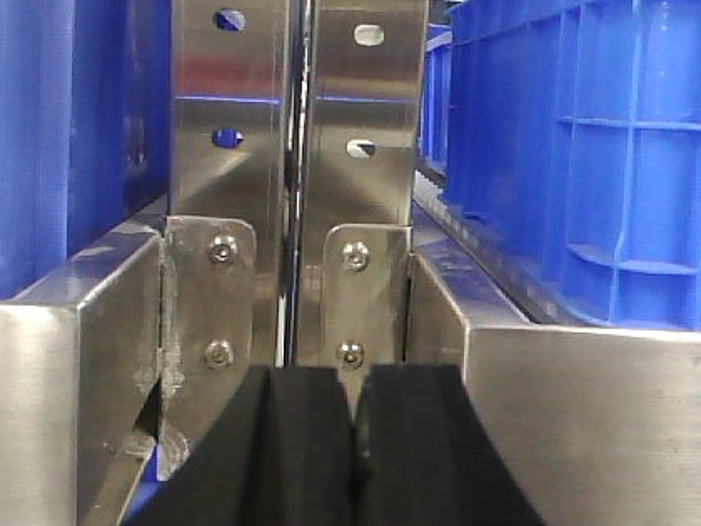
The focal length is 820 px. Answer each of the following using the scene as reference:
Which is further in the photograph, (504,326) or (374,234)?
(374,234)

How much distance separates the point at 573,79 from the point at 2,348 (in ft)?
0.779

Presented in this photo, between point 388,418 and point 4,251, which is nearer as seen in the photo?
point 388,418

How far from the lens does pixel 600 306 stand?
12.41 inches

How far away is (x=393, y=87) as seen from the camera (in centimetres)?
34.1

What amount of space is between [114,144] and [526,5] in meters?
0.210

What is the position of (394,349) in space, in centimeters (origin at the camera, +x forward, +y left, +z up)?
(37.9, -2.0, -3.9)

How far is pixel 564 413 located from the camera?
26.0 centimetres

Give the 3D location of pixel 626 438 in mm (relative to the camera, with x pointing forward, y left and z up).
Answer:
(259, -84, -53)

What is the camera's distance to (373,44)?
337 mm

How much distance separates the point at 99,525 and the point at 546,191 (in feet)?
0.750

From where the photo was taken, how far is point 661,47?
0.294 m

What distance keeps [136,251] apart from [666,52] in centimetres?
20.4

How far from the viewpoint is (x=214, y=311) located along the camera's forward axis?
0.356 meters

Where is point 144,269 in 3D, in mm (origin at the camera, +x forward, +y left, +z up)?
(303, 76, -2)

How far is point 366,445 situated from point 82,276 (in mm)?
185

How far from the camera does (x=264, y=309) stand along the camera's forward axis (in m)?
0.359

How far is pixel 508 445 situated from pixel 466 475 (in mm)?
188

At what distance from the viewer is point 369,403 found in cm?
9.9

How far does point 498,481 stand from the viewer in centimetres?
8.7

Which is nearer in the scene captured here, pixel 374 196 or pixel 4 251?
pixel 4 251

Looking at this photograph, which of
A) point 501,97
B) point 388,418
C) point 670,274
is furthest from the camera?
point 501,97

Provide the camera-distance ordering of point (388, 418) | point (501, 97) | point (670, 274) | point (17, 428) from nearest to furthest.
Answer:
point (388, 418), point (17, 428), point (670, 274), point (501, 97)
